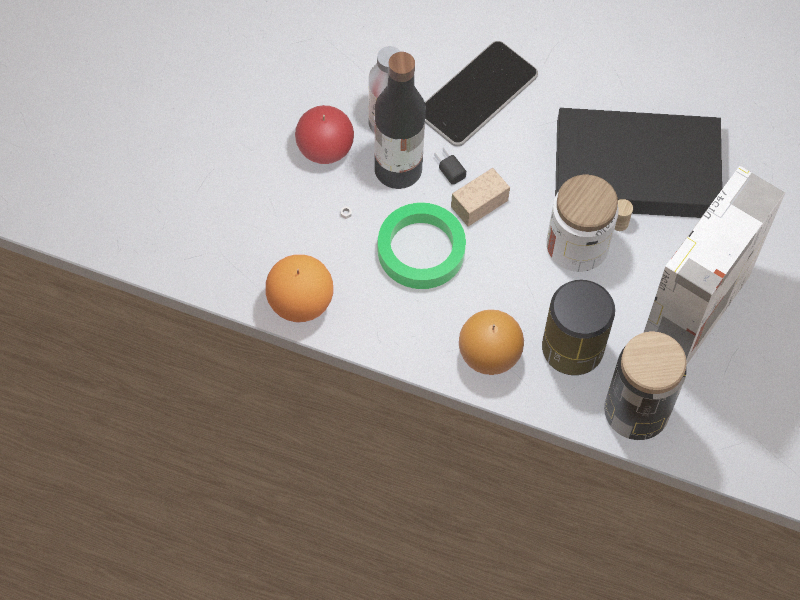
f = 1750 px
Input: The jar at pixel (645, 385) vs the spot at (539, 505): is the first one nearer the camera? Return a boolean.
Output: true
Input: How far off is the box at pixel (644, 157) from whoever took this picture? Roughly is fine.
Output: about 216 cm
Input: which is nearer, the spot at (627, 497) or the spot at (448, 326)
Output: the spot at (448, 326)
Input: Depth estimate for the spot at (461, 432), please. Roughly is fine.
Output: about 286 cm
Input: i need the depth for the spot at (573, 156)
Roughly is fine.
Output: about 216 cm
Input: Work out how far the spot at (229, 43) is from the camera's viewpoint. Roughly is fine.
Output: about 226 cm
